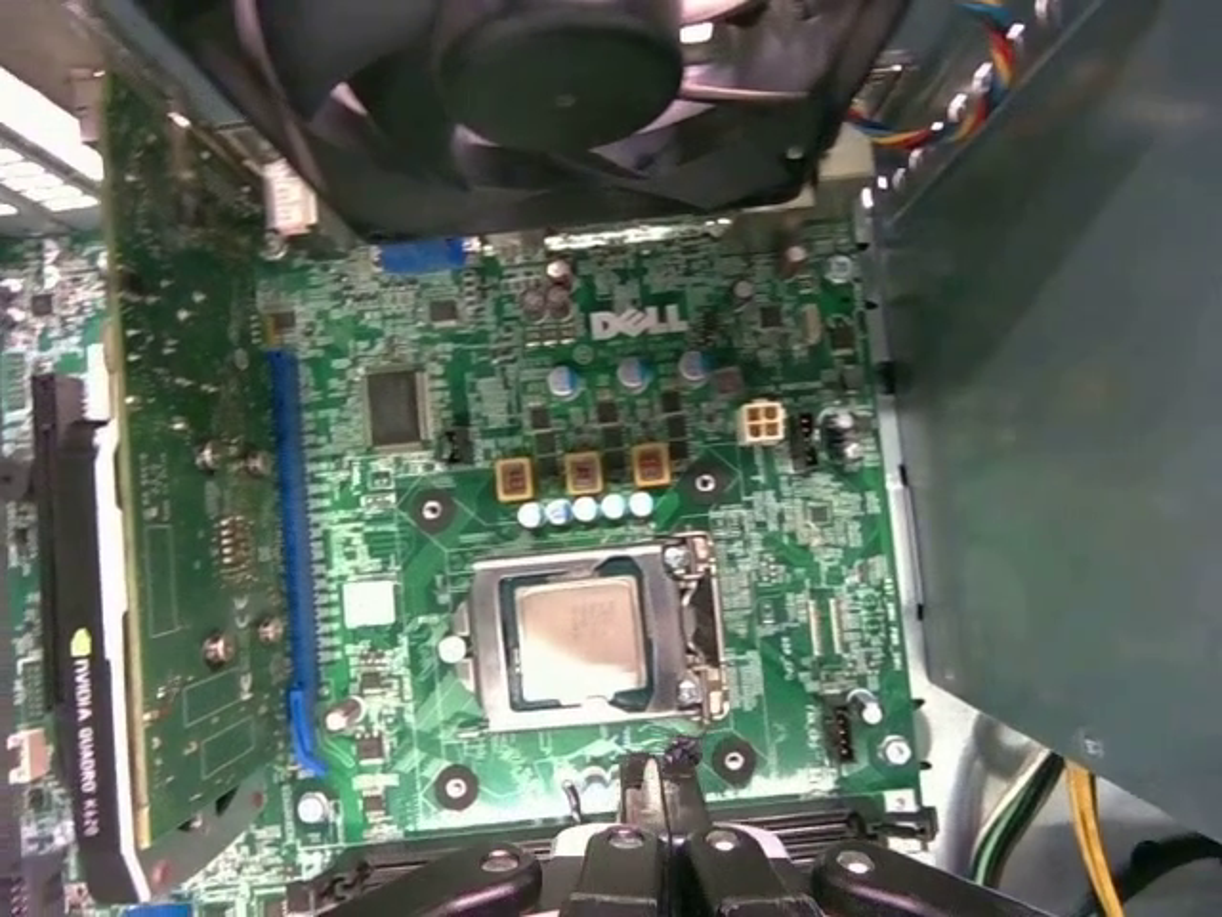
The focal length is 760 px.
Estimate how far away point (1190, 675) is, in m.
0.11
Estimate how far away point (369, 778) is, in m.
0.20
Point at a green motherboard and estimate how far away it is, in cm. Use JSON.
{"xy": [583, 501], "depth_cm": 20.1}
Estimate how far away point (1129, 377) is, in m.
0.12
